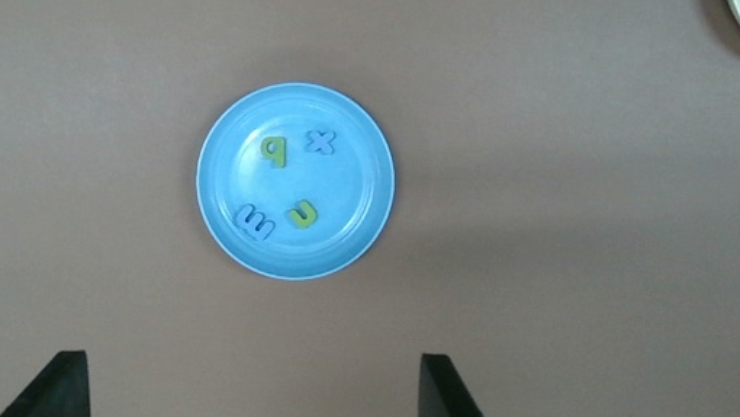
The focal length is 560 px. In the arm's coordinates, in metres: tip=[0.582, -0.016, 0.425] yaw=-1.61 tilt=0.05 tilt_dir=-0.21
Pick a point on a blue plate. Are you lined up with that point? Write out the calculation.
Blue plate: at (295, 166)
Going straight down, the gripper lands at: (277, 216)
Offset right in the image ≈ 0.020 m
Offset up in the image ≈ 0.053 m
Image right, in the arm's axes = (cos(yaw), sin(yaw)) = (cos(-1.61), sin(-1.61)) = (-0.039, -0.999)
Image up, in the arm's axes = (-sin(yaw), cos(yaw)) = (0.999, -0.039)
Move = offset right × image right + offset up × image up = 0.020 × (-0.039, -0.999) + 0.053 × (0.999, -0.039) = (0.052, -0.022) m
Goal = tip + move = (0.582, -0.016) + (0.052, -0.022) = (0.634, -0.038) m
Distance to move = √(0.052² + (-0.022)²) = 0.056 m
Lined up (within 0.02 m)? 0.056 ≥ 0.02, so no
